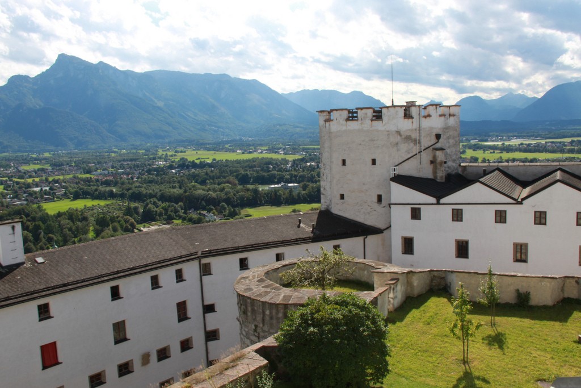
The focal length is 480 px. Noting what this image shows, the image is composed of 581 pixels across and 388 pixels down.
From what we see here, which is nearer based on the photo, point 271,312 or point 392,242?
point 271,312

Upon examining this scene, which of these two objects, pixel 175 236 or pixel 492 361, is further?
pixel 175 236

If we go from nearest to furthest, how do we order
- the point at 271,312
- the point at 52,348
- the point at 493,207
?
the point at 271,312 < the point at 52,348 < the point at 493,207

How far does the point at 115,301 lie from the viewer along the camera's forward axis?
24.8 metres

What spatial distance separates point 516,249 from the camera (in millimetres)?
28016

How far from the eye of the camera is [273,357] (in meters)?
13.5

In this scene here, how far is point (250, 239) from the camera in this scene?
29594 mm

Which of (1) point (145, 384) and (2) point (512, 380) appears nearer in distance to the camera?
(2) point (512, 380)

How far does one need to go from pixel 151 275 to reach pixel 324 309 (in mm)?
16147

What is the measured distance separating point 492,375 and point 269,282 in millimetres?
8632

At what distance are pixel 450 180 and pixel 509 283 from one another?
15.3 m

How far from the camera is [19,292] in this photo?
21.5 m

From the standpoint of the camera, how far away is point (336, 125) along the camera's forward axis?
34.8 m

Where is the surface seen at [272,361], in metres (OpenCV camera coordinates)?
(-0.51, 4.74, 13.53)

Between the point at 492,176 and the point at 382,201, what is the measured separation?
7.33 metres

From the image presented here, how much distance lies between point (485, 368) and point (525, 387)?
1.21 metres

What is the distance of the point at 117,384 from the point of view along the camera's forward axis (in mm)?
24734

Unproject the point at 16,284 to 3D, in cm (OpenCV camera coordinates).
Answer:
(-1267, 417, 2205)

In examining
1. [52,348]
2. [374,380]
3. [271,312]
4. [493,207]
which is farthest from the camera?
[493,207]

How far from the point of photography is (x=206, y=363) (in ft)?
91.3

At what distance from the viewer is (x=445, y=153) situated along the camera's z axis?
34312mm

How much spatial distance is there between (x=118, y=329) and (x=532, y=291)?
19.9 metres

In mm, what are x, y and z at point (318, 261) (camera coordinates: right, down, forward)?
(1141, 2799, 19750)
